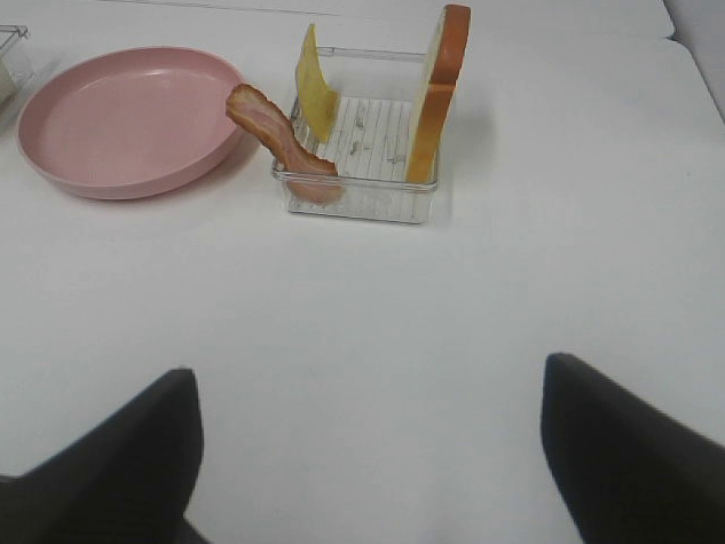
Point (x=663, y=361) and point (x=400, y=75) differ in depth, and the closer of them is point (x=663, y=361).
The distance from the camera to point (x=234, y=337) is 0.41 meters.
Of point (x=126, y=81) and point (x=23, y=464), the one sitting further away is point (x=126, y=81).
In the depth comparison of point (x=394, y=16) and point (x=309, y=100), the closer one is point (x=309, y=100).
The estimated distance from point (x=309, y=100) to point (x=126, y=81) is 0.21 meters.
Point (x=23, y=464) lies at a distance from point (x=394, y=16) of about 0.59 meters.
